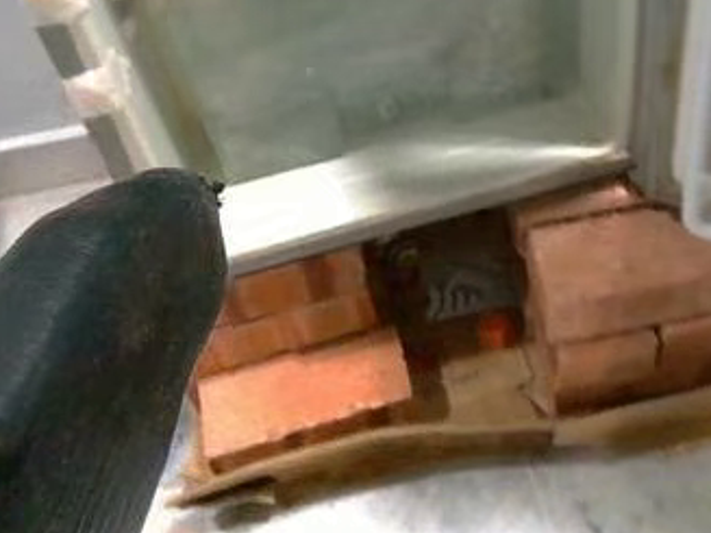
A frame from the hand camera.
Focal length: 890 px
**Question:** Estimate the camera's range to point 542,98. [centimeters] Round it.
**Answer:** 85 centimeters.

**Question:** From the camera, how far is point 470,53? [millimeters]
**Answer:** It's 800 millimeters away.

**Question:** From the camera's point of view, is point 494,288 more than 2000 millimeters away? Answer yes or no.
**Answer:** No

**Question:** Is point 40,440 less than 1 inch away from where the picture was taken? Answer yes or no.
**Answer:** No

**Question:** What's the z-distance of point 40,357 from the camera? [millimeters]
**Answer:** Point 40,357 sits about 66 millimeters away.

